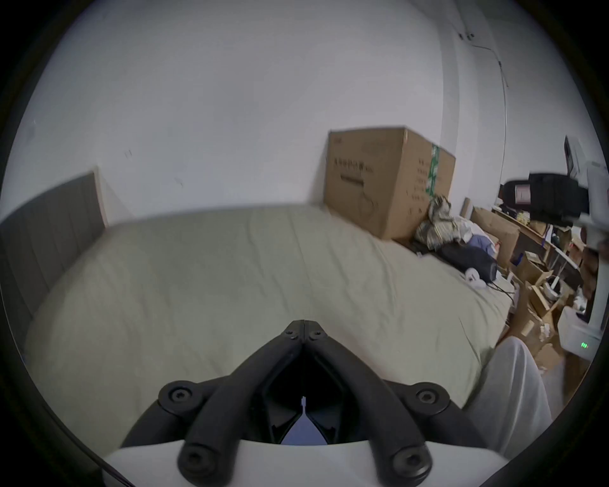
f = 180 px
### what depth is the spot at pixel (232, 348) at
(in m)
Roughly 0.271 metres from the viewpoint.

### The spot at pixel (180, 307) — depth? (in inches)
12.9 inches from the camera.

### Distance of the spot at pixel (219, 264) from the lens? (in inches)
That's 19.1 inches.

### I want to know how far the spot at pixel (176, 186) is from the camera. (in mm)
Roughly 825 millimetres.

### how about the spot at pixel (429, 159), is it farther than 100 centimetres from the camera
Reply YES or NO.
NO

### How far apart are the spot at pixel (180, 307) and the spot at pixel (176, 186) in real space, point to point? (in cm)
Somewhere around 82.4 centimetres.

